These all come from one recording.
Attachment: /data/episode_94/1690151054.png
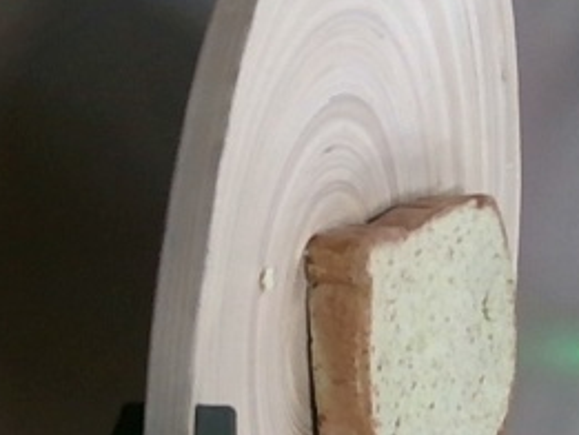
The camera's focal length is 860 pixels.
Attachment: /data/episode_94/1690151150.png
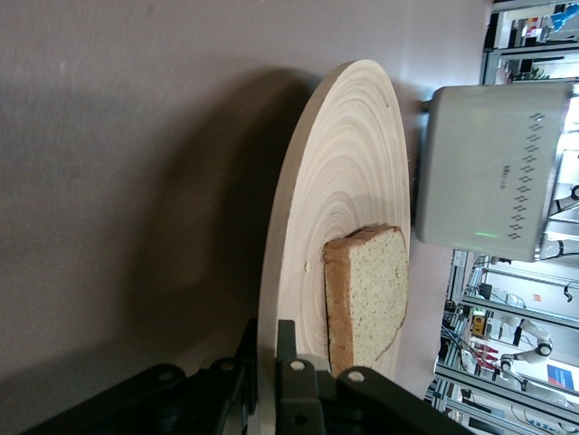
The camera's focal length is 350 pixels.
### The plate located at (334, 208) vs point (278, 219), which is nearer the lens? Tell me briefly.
Point (278, 219) is nearer.

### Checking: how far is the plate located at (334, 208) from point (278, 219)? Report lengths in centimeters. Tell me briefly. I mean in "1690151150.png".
Estimated: 11.9 cm.

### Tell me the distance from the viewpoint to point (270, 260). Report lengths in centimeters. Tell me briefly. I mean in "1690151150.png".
It's about 13.8 cm away.

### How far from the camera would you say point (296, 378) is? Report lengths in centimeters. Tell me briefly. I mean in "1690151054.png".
It's about 26.4 cm away.

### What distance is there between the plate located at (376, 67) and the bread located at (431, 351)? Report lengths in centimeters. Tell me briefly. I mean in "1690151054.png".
~9.9 cm

